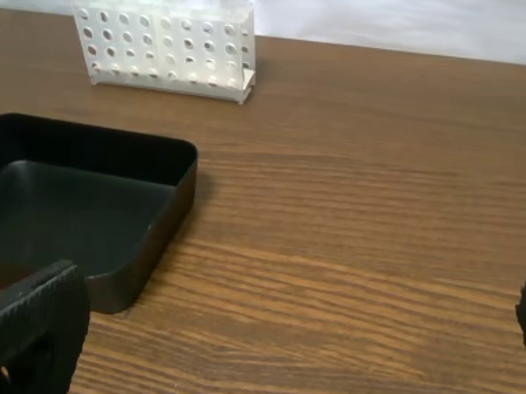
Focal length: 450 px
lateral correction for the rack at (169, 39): left
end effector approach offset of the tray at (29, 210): 17cm
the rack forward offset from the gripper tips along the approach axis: 35cm
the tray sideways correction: left by 22cm
